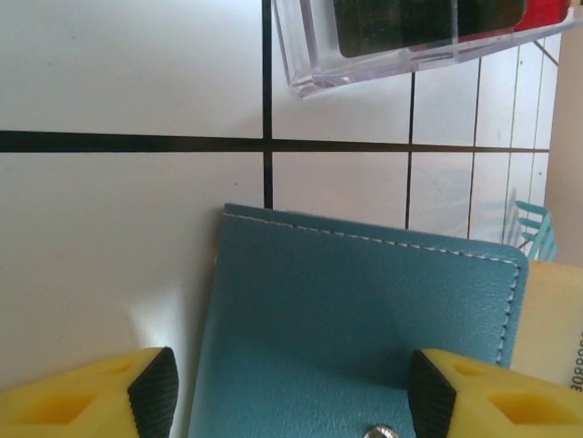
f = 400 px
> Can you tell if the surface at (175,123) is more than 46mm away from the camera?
yep
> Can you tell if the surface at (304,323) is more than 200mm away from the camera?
nope
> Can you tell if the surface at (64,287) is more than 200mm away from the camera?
nope
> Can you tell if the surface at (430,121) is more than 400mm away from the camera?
nope
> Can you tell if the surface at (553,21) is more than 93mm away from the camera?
yep
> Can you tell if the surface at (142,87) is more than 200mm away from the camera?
nope
